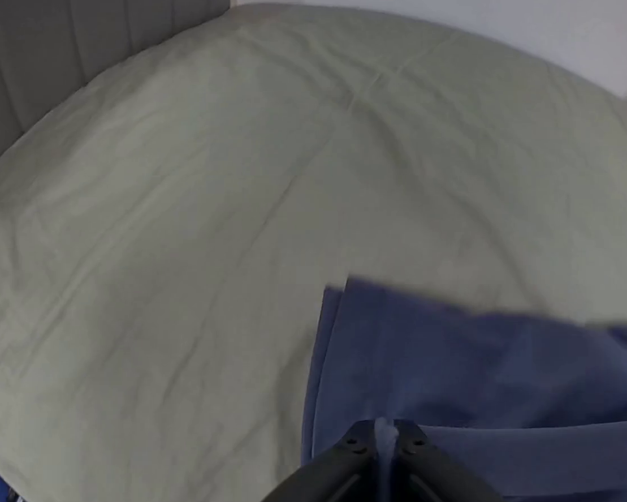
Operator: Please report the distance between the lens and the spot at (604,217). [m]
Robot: 0.252m
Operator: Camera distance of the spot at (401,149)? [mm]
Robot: 298mm
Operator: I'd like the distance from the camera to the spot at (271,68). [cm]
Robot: 43.4cm
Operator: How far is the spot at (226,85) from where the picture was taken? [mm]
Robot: 399mm
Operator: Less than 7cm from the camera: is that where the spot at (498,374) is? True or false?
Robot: false
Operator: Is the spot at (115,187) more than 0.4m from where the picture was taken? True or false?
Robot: false
